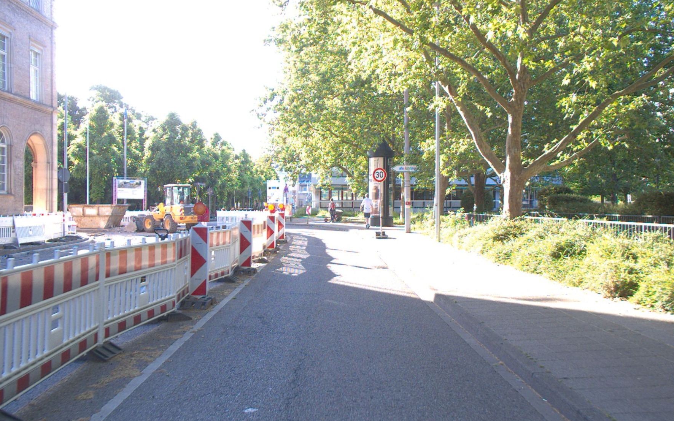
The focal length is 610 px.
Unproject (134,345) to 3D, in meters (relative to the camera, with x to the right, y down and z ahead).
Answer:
(-2.20, 1.40, 6.65)

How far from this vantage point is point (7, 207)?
2640cm

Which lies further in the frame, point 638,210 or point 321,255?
point 638,210

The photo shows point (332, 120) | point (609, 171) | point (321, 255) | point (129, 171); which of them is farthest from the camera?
point (129, 171)

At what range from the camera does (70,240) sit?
85.0 ft

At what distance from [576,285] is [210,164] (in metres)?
55.3

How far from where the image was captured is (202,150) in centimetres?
6442

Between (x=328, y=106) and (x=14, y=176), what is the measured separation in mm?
19352

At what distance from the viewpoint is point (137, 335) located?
23.7 ft

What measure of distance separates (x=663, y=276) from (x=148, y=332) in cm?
668

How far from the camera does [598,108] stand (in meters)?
16.9

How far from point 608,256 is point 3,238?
65.2ft

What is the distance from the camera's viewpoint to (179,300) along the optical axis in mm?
8968

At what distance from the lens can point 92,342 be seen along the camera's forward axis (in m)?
5.86

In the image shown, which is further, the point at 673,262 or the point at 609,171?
the point at 609,171

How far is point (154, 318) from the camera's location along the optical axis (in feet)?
24.5

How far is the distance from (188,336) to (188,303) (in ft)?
6.78

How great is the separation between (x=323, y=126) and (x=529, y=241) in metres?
24.5

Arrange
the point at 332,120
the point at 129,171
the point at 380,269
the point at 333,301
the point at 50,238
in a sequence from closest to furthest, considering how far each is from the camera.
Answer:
the point at 333,301
the point at 380,269
the point at 50,238
the point at 332,120
the point at 129,171

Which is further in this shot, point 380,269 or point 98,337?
point 380,269

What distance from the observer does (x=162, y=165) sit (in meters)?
53.5

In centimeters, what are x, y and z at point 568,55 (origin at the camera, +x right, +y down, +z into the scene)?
(620, -396, 1644)

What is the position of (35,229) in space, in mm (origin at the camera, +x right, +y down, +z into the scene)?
(-11634, 684, 23589)
